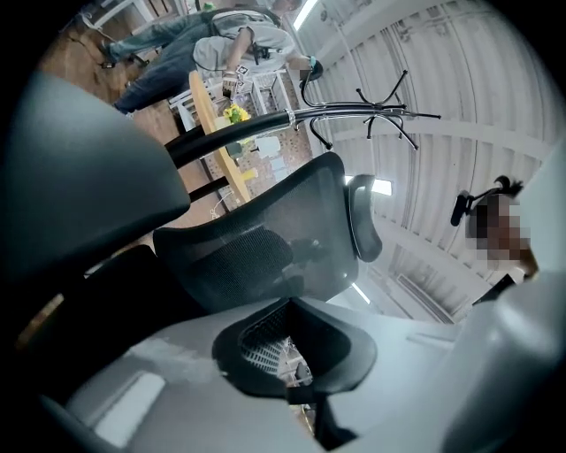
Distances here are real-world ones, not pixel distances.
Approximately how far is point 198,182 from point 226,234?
75.31 inches

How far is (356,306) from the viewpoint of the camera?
3.156 metres

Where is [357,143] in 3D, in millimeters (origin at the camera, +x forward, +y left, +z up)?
(1765, -1148, 1358)

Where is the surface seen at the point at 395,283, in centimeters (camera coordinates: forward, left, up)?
(189.0, -196.7, -97.6)

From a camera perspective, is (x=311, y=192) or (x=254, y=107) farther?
(x=254, y=107)

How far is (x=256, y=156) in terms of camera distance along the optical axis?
214.6 centimetres

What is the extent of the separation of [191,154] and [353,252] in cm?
61.3

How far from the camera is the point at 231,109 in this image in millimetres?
443

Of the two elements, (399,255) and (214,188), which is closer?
(214,188)

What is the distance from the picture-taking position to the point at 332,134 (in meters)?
2.087

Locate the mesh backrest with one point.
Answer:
(264, 238)

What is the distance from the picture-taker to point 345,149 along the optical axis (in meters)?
2.055

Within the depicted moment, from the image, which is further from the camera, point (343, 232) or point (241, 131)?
point (343, 232)

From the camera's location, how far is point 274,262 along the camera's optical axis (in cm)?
32.6

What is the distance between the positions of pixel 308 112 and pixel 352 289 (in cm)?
407.2

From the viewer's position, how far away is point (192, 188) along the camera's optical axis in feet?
4.779

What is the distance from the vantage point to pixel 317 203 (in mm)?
353

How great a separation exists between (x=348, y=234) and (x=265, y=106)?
2.636 metres
